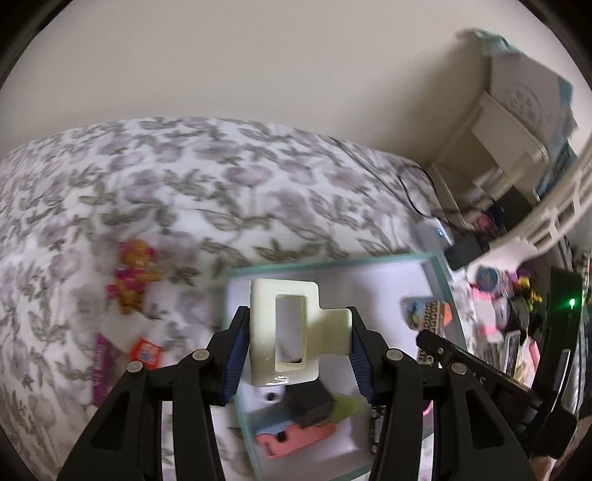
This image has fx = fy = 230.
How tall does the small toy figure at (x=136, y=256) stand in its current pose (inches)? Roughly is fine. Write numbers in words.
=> two inches
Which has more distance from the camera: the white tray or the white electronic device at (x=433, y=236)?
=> the white electronic device
